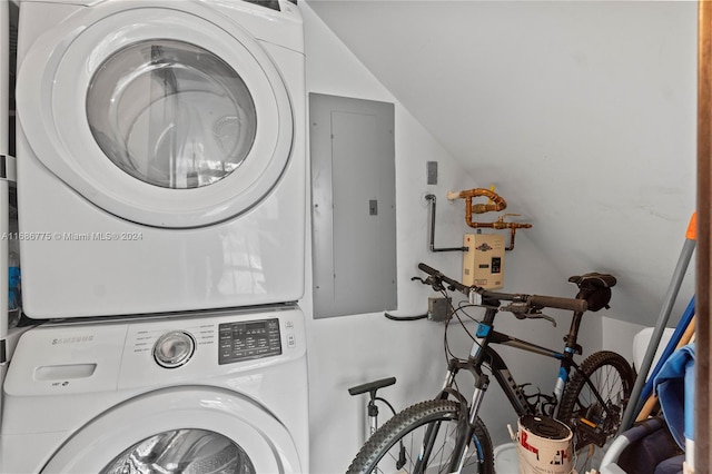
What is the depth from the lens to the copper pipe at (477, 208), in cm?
142.8
